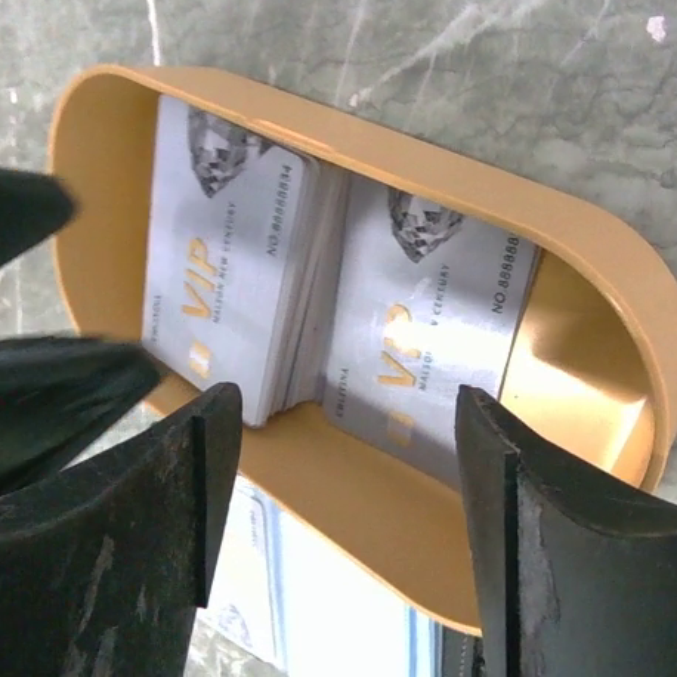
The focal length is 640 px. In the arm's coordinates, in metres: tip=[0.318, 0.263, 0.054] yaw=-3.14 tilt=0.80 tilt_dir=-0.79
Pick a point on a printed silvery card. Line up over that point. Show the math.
Printed silvery card: at (436, 266)
Going straight down, the gripper lands at: (431, 351)
Gap right in the picture ≈ 0.001 m
Gap up in the picture ≈ 0.024 m
Picture right, in the arm's axes = (cos(yaw), sin(yaw)) = (cos(-3.14), sin(-3.14)) = (-1.000, -0.002)
Picture up, in the arm's axes = (-sin(yaw), cos(yaw)) = (0.002, -1.000)
Move = gap right × picture right + gap up × picture up = 0.001 × (-1.000, -0.002) + 0.024 × (0.002, -1.000) = (-0.001, -0.024) m
Target = tip + move = (0.318, 0.263) + (-0.001, -0.024) = (0.317, 0.239) m
Length of the move = √((-0.001)² + (-0.024)²) = 0.024 m
Lined up to begin with (within 0.02 m)? 0.024 ≥ 0.02, so no
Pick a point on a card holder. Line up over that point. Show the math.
Card holder: at (602, 359)
Going straight down, the gripper lands at: (431, 351)
Gap right in the picture ≈ 0.045 m
Gap up in the picture ≈ 0.007 m
Picture right, in the arm's axes = (cos(yaw), sin(yaw)) = (cos(-3.14), sin(-3.14)) = (-1.000, -0.002)
Picture up, in the arm's axes = (-sin(yaw), cos(yaw)) = (0.002, -1.000)
Move = gap right × picture right + gap up × picture up = 0.045 × (-1.000, -0.002) + 0.007 × (0.002, -1.000) = (-0.045, -0.007) m
Target = tip + move = (0.318, 0.263) + (-0.045, -0.007) = (0.273, 0.256) m
Length of the move = √((-0.045)² + (-0.007)²) = 0.046 m
Lined up to begin with (within 0.02 m)? 0.046 ≥ 0.02, so no
